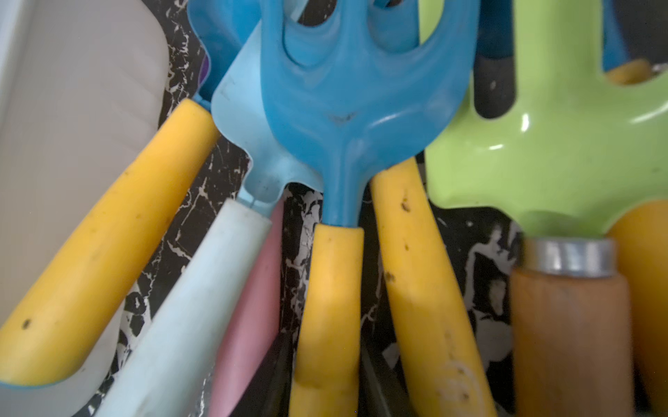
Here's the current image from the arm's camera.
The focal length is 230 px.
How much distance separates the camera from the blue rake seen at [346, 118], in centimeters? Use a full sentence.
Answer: The blue rake seen at [346, 118] appears at a camera distance of 7.3 centimeters.
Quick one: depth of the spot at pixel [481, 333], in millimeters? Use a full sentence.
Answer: The distance between the lens and the spot at pixel [481, 333] is 89 millimeters.
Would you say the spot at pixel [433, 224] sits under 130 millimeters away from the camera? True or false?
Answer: True.
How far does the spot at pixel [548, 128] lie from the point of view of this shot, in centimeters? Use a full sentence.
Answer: From the lens, the spot at pixel [548, 128] is about 6.6 centimeters away.
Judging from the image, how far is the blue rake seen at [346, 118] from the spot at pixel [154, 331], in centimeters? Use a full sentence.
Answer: A straight line from the blue rake seen at [346, 118] to the spot at pixel [154, 331] would be 8.2 centimeters long.
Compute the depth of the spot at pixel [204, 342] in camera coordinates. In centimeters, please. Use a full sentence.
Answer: From where the picture was taken, the spot at pixel [204, 342] is about 6.9 centimeters away.
